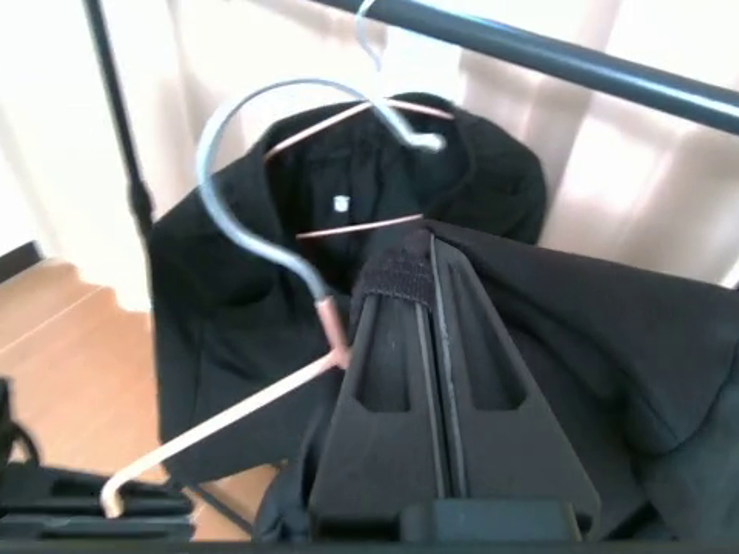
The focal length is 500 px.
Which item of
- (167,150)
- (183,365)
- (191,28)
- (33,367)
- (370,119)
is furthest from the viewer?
(33,367)

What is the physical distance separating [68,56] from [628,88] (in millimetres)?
1133

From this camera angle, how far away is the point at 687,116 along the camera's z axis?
0.316m

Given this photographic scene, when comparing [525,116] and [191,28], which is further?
[191,28]

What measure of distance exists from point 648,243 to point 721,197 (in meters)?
0.113

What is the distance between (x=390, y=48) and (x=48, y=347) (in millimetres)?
1438

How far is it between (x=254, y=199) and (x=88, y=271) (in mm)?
1546

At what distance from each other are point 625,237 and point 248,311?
487 millimetres

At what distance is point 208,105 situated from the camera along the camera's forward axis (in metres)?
0.894

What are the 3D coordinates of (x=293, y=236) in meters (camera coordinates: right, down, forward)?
(-0.077, -0.041, 0.512)

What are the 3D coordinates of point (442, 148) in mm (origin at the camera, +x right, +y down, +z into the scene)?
(80, -138, 536)

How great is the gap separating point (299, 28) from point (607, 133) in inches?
17.66

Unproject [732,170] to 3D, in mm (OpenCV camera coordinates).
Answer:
(384, -113, 512)

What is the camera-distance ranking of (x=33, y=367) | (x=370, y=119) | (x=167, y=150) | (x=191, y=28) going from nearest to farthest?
1. (x=370, y=119)
2. (x=191, y=28)
3. (x=167, y=150)
4. (x=33, y=367)

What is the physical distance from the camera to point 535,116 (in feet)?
2.077

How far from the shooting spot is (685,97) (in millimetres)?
309

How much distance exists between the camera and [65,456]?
1313 mm

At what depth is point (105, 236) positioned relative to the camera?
4.927ft

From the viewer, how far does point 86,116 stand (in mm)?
1153

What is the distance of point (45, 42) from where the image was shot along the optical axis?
106.4 centimetres

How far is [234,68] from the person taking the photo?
80.8 cm

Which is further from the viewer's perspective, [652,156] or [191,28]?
[191,28]

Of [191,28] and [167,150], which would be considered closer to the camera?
[191,28]
